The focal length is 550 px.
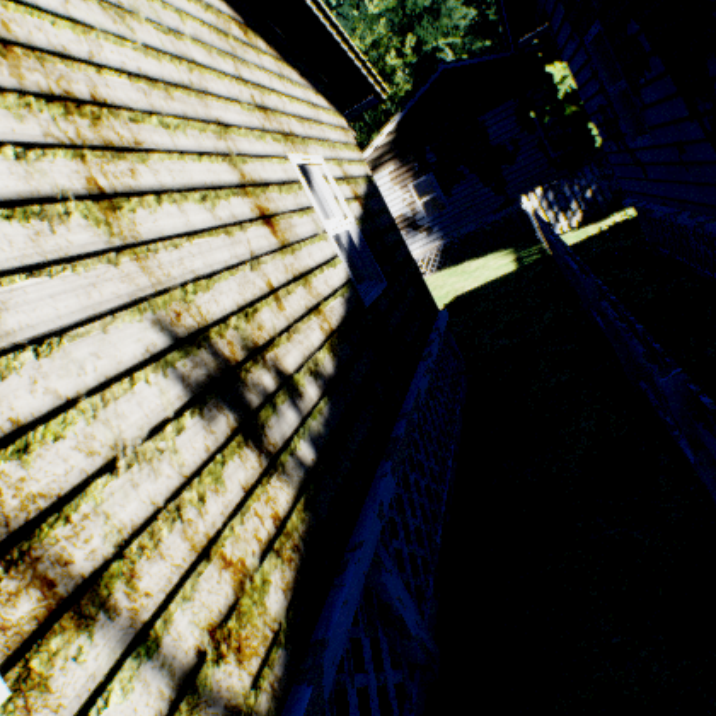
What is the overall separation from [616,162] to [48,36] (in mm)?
8618

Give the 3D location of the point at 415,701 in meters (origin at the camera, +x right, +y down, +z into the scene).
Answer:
(0.32, 1.93, 3.39)

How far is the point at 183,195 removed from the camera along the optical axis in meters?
3.00

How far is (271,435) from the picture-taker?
293cm

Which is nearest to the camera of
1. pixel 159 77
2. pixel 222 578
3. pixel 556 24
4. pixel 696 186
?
pixel 222 578

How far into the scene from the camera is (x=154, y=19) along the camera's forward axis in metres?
3.47

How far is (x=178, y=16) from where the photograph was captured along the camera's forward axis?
3.82 m

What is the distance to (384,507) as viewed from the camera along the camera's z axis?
356 cm

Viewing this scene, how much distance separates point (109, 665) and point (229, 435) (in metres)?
1.04

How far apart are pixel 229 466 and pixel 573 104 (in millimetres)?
14511

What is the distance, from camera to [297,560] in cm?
274

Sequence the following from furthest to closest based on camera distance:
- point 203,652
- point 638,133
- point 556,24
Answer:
1. point 556,24
2. point 638,133
3. point 203,652

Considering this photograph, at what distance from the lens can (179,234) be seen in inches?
111

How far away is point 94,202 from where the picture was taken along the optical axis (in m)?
2.34

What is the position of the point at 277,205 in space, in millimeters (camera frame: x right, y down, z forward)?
(-635, -1205, 4141)

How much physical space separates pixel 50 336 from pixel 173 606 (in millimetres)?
1030

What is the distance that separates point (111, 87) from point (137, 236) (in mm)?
939

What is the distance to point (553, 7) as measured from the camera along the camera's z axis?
299 inches

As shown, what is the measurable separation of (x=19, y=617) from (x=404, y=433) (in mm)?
3122

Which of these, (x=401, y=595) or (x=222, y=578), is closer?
(x=222, y=578)

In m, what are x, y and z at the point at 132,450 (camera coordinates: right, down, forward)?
(-0.84, 0.33, 2.07)

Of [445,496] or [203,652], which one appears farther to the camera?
[445,496]
